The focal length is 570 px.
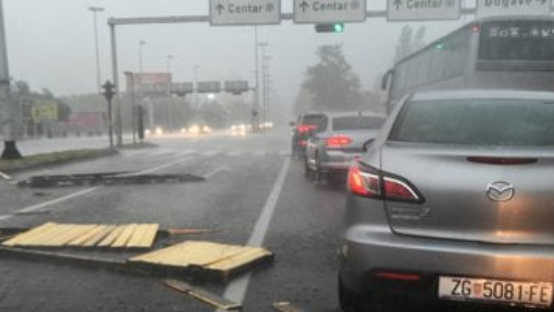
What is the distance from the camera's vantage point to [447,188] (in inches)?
131

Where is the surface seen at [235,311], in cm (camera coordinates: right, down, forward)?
(-32, 115, 419)

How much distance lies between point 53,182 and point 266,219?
6.97 metres

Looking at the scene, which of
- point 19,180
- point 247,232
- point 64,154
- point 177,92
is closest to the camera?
point 247,232

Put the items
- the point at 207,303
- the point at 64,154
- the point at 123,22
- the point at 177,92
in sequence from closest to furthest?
the point at 207,303 → the point at 64,154 → the point at 123,22 → the point at 177,92

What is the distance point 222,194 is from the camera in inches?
423

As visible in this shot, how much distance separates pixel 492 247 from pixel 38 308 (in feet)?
10.5

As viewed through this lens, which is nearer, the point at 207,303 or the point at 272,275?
the point at 207,303

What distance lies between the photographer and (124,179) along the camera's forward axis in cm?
1300

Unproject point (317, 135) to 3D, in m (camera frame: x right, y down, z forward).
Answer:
(0.87, -0.45, 12.81)

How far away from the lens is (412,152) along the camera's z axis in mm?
3606

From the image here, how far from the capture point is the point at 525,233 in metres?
3.25

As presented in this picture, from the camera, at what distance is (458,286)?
3.30 m

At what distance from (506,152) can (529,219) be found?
0.41 m

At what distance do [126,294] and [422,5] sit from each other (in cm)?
2420

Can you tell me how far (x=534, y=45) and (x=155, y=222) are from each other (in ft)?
42.1

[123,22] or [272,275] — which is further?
[123,22]

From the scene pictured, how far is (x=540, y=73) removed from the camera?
646 inches

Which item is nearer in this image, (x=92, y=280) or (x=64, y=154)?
(x=92, y=280)

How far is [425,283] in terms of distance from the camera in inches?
131

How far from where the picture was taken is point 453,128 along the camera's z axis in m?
4.02

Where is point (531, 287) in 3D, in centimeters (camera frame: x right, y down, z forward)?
(137, 72, 323)

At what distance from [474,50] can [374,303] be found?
44.8ft
